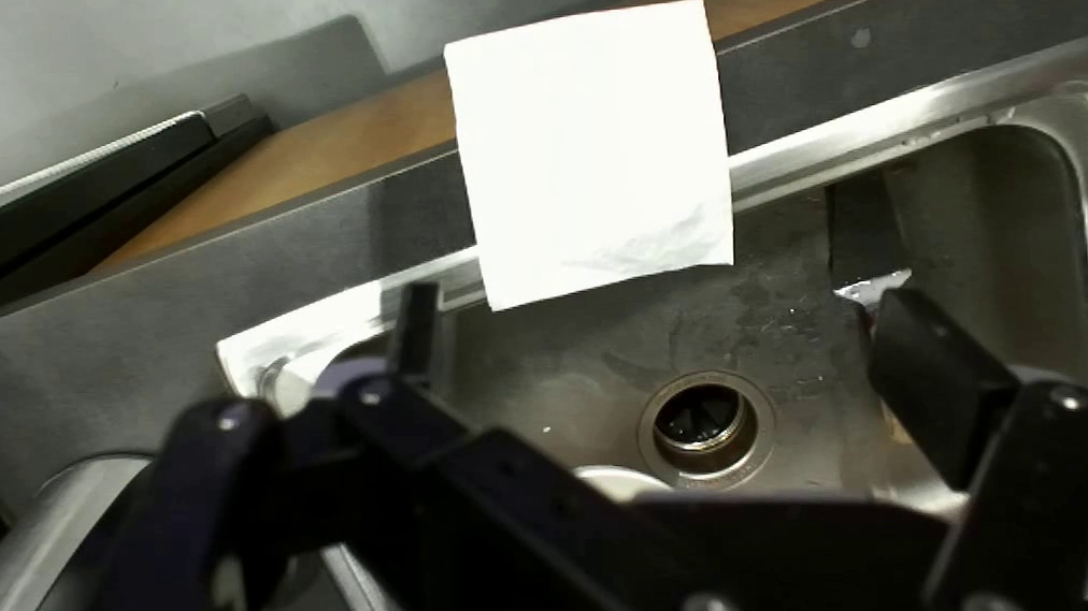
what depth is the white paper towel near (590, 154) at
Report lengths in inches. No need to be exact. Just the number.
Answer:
17
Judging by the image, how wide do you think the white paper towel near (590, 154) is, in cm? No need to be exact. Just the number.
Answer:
14
